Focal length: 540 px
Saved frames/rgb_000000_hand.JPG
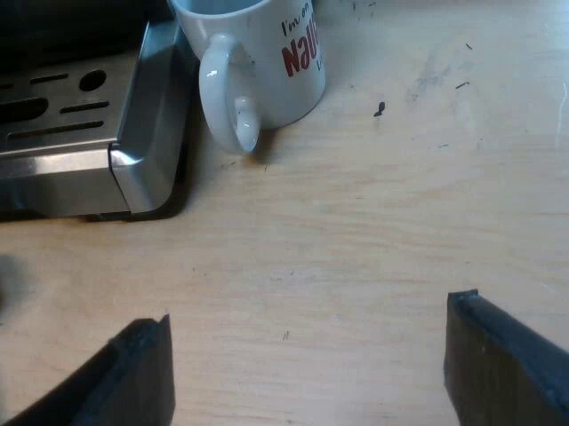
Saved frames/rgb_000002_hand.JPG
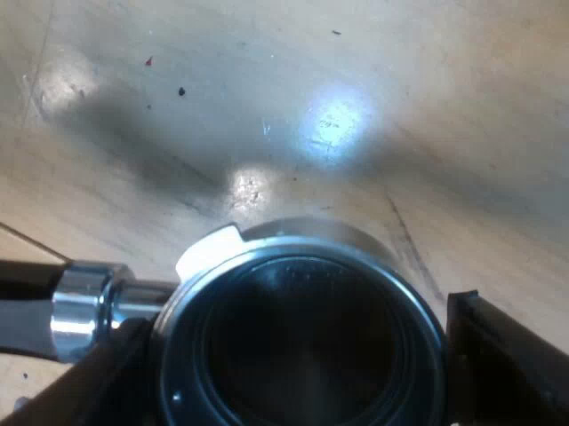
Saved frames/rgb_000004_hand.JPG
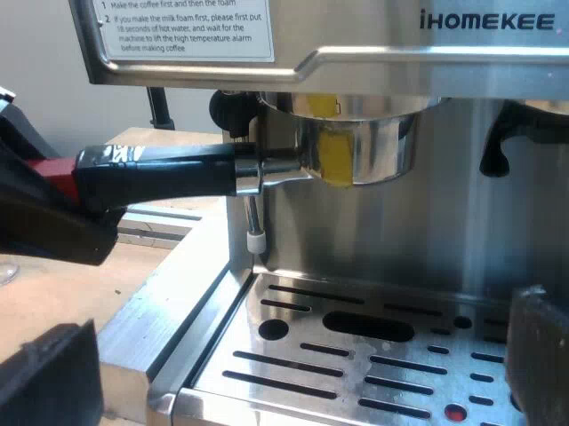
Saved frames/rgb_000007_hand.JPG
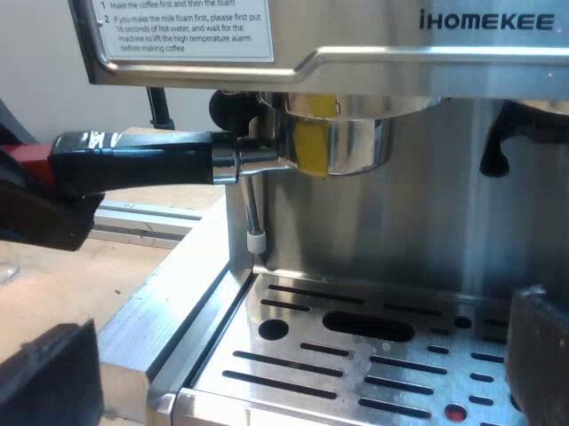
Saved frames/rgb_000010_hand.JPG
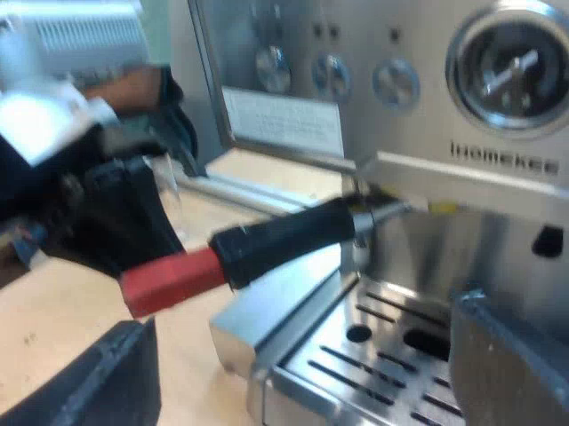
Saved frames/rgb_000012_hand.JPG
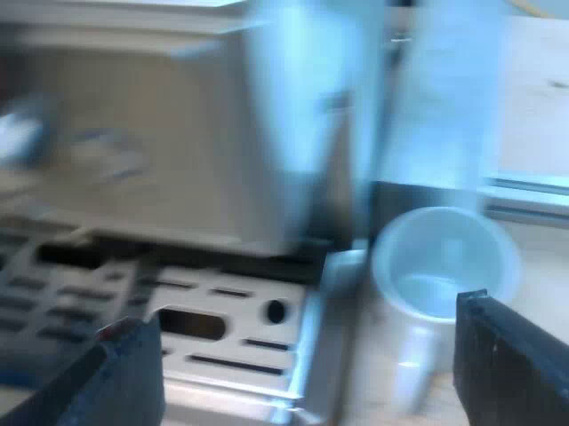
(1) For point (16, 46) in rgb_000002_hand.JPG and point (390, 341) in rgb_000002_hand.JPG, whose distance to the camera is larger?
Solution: point (16, 46) in rgb_000002_hand.JPG
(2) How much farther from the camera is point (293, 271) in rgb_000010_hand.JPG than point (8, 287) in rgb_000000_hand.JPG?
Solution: 12.3 centimeters
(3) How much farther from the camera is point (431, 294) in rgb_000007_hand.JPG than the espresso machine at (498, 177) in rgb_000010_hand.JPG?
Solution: 14.7 centimeters
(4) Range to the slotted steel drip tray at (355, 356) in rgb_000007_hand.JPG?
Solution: 31.2 centimeters
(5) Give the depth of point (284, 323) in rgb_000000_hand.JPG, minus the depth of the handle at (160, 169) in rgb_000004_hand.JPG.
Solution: 5.0 centimeters
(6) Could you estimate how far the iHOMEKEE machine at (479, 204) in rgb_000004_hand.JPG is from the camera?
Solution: 31.8 centimeters
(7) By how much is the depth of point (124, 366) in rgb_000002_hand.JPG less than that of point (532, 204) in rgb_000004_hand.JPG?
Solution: 22.1 centimeters
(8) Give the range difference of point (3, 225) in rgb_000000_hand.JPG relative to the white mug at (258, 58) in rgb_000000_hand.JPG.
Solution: 6.1 centimeters
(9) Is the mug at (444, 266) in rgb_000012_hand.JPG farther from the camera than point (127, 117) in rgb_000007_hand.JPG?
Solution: no
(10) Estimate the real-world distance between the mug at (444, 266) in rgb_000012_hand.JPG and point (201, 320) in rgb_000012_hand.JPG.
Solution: 17.1 centimeters
